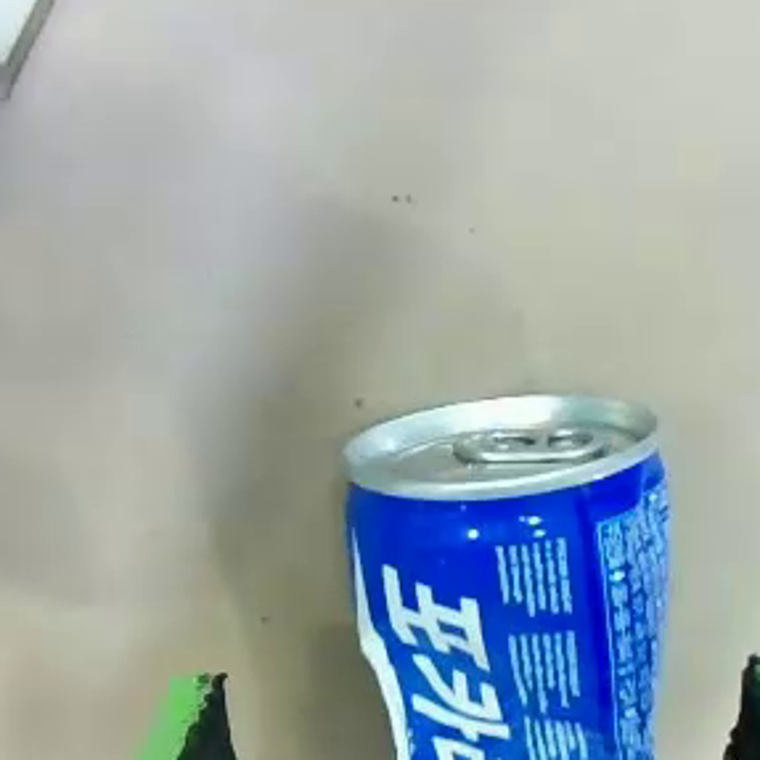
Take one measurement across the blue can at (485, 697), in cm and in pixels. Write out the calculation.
True size ≈ 4.3 cm
Edges: (384, 701), (654, 693)
Apparent size = √((654 − 384)² + (701 − 693)²) = 270 px
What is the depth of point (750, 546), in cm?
20.0
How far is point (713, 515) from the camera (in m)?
0.20
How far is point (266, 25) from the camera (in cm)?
15.4
